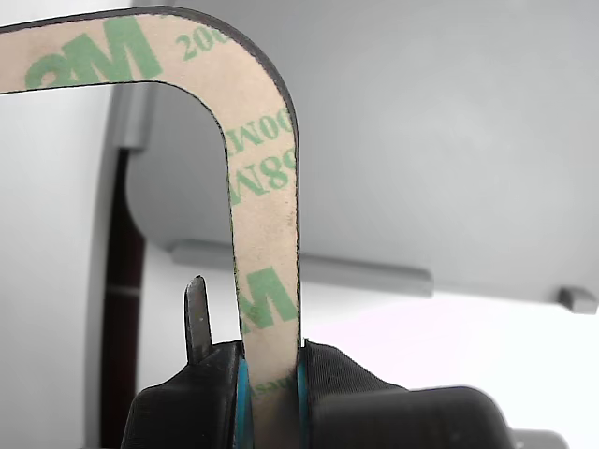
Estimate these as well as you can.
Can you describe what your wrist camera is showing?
My gripper is holding a dark-edged, curved strip with tan 3M adhesive backing printed in green, above a blurry white and gray background.
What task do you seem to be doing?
Handling an adhesive-backed strip
For this image, determine the depth of the surface at column 368, row 283. I need it in centimeters. Format: JSON
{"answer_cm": 26.8}
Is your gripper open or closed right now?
Closed on a strip
What's the z-distance of the surface at column 355, row 213 from the camera? I need it in centimeters. Format: JSON
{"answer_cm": 27.6}
Which has the larger distance to the camera, the surface at column 19, row 176 or the surface at column 192, row 259? Format: JSON
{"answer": "surface at column 19, row 176"}
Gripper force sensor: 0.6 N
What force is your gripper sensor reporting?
0.6 N
